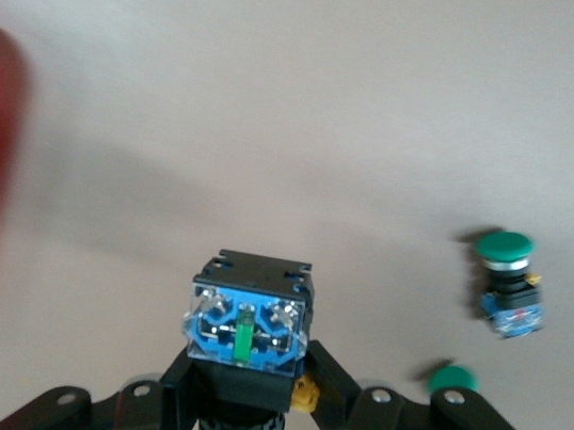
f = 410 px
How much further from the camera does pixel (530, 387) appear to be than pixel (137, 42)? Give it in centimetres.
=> The additional distance from the camera to pixel (530, 387), beyond pixel (137, 42), is 8.5 cm.
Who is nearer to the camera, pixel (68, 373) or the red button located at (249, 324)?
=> Of pixel (68, 373) and the red button located at (249, 324), nearest the camera position is the red button located at (249, 324).
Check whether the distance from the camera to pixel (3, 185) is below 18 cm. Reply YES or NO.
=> NO
